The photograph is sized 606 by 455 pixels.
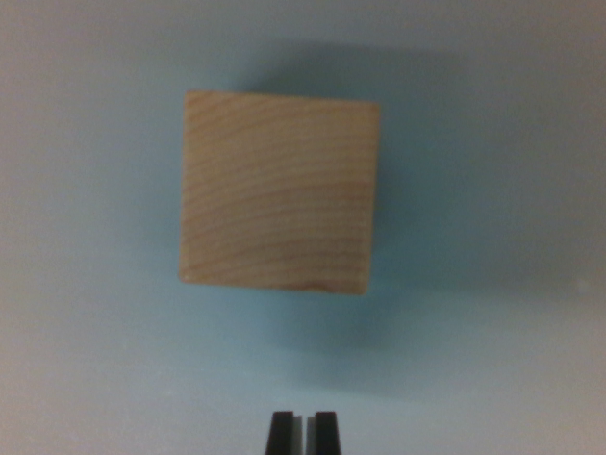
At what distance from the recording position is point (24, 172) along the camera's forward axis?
0.575 feet

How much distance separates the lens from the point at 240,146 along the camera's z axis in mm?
132

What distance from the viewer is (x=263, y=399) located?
0.18m

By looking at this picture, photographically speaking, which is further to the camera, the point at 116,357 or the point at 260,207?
the point at 116,357

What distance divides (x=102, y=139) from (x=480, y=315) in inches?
4.89

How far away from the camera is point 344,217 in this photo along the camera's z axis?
0.436 ft

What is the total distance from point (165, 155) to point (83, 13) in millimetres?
46

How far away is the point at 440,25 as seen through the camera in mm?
171

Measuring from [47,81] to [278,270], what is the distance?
9.5 cm

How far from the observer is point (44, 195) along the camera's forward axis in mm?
176

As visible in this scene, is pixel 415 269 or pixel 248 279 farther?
pixel 415 269

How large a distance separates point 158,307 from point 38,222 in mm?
43

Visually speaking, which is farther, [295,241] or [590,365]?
[590,365]

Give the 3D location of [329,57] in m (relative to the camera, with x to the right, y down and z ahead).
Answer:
(0.008, -0.049, 0.172)

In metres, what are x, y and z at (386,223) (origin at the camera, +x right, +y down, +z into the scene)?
(0.025, -0.001, 0.176)

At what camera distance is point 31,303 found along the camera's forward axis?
0.18 meters

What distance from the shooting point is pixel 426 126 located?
0.17 m

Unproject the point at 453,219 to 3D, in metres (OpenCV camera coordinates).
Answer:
(0.045, -0.002, 0.176)

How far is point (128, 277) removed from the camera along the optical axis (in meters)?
0.18

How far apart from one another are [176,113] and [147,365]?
7.6 centimetres
